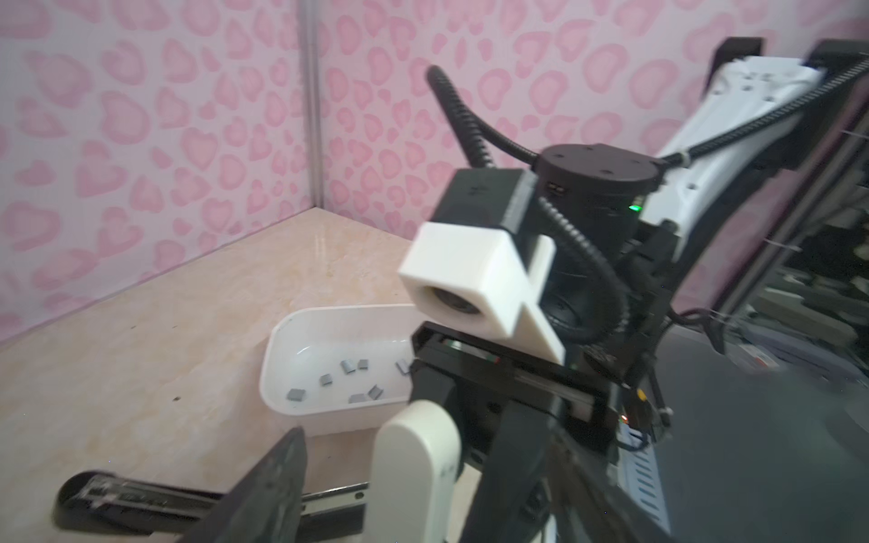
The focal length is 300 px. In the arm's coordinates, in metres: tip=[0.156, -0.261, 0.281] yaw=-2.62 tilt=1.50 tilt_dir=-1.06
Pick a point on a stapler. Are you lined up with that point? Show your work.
Stapler: pixel (335, 517)
Spot straight below the gripper: (420, 446)
Gap right in the image ≈ -0.052 m
Gap up in the image ≈ 0.081 m, ignoring height (the point only appears below the landing spot because of the viewpoint)
Image right, in the arm's axes = (cos(yaw), sin(yaw)) = (cos(-2.62), sin(-2.62)) = (-0.867, -0.498)
Image up, in the arm's axes = (-sin(yaw), cos(yaw)) = (0.498, -0.867)
Move = gap right * image right + gap up * image up = -0.052 * (-0.867, -0.498) + 0.081 * (0.498, -0.867) = (0.085, -0.044) m
New position = tip + move = (0.156, -0.261) + (0.085, -0.044) = (0.241, -0.305) m
Length of the move = sqrt(0.085^2 + (-0.044)^2) = 0.096 m
Lined up (within 0.02 m)? 0.096 >= 0.02, so no
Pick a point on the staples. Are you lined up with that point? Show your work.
Staples: pixel (349, 367)
Spot straight below the gripper: (420, 446)
Gap right in the image ≈ -0.074 m
Gap up in the image ≈ 0.262 m
Image right, in the arm's axes = (cos(yaw), sin(yaw)) = (cos(-2.62), sin(-2.62)) = (-0.867, -0.498)
Image up, in the arm's axes = (-sin(yaw), cos(yaw)) = (0.498, -0.867)
Move = gap right * image right + gap up * image up = -0.074 * (-0.867, -0.498) + 0.262 * (0.498, -0.867) = (0.195, -0.190) m
New position = tip + move = (0.156, -0.261) + (0.195, -0.190) = (0.351, -0.451) m
Length of the move = sqrt(0.195^2 + (-0.190)^2) = 0.272 m
Lined up (within 0.02 m)? 0.272 >= 0.02, so no
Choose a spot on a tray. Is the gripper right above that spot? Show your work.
Tray: pixel (264, 376)
Spot straight below the gripper: (420, 446)
Gap right in the image ≈ -0.157 m
Gap up in the image ≈ 0.188 m
Image right, in the arm's axes = (cos(yaw), sin(yaw)) = (cos(-2.62), sin(-2.62)) = (-0.867, -0.498)
Image up, in the arm's axes = (-sin(yaw), cos(yaw)) = (0.498, -0.867)
Move = gap right * image right + gap up * image up = -0.157 * (-0.867, -0.498) + 0.188 * (0.498, -0.867) = (0.230, -0.085) m
New position = tip + move = (0.156, -0.261) + (0.230, -0.085) = (0.386, -0.346) m
Length of the move = sqrt(0.230^2 + (-0.085)^2) = 0.245 m
Lined up (within 0.02 m)? 0.245 >= 0.02, so no
